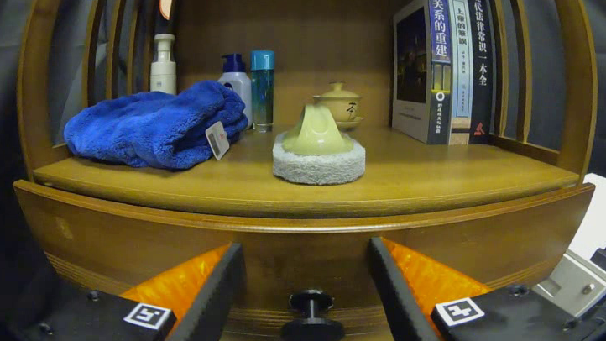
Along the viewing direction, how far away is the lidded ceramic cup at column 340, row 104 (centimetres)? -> That's 42.3 cm.
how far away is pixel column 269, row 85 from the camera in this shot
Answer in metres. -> Looks like 0.425 m.
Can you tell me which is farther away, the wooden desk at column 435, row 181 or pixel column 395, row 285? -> The wooden desk at column 435, row 181 is the more distant one.
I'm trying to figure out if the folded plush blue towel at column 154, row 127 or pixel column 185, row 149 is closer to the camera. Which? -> That would be the folded plush blue towel at column 154, row 127.
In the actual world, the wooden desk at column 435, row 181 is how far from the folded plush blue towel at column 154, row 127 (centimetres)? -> Close to 23.6 cm.
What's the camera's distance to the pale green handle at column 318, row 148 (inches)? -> Approximately 8.2 in.
